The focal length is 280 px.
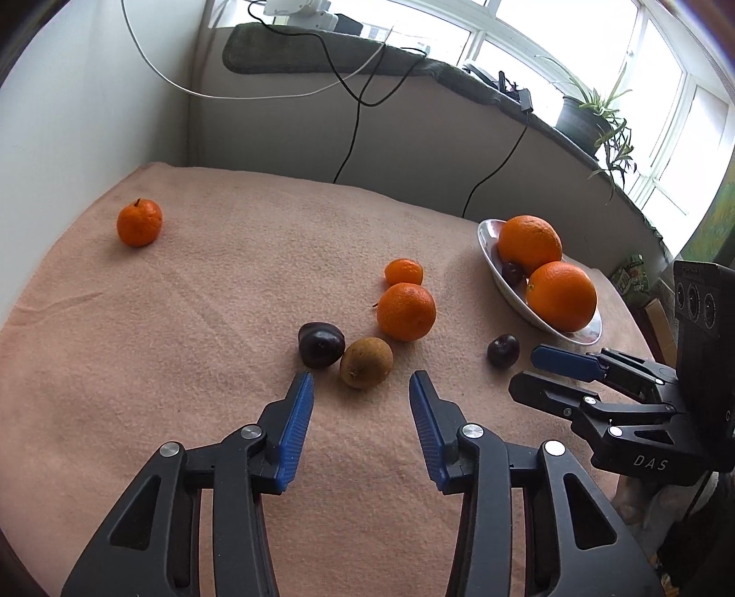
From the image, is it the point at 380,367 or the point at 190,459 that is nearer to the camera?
the point at 190,459

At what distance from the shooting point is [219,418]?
11.6 cm

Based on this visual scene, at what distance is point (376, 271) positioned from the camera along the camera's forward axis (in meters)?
0.221

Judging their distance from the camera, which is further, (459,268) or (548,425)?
(459,268)

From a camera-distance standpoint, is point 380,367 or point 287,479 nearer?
point 287,479

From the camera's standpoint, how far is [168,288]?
0.504ft

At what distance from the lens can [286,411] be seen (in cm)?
8.8

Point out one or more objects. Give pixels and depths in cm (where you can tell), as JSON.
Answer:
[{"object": "dark plum", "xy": [320, 345], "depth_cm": 14.4}, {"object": "white wall", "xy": [69, 115]}, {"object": "brown fruit", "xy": [366, 363], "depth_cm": 14.2}]

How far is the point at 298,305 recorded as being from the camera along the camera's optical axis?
0.179 metres

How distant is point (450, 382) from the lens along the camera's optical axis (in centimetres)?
17.1

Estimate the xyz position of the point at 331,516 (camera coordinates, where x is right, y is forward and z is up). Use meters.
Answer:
(-0.014, 0.100, -0.094)

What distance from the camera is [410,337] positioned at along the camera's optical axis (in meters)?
0.171

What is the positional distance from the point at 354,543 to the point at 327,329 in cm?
11.1

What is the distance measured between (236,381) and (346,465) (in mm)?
70

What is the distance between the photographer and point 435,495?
4.61 inches

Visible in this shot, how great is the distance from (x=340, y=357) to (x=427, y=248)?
15.7cm

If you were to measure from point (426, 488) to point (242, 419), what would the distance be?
9.8cm

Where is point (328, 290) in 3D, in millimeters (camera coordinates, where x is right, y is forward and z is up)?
(-23, 194, 11)
